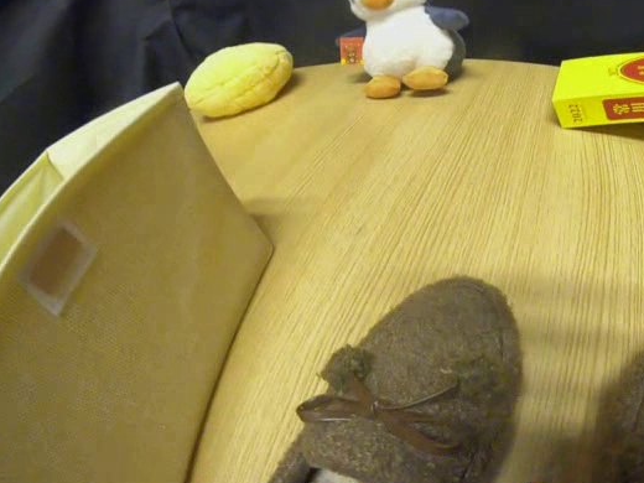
what is the distance from camera to the point at (384, 48) minus the distance to the wooden table located at (581, 240)
I need it in centimetres.
Answer: The point at (384, 48) is 22.2cm farther back.
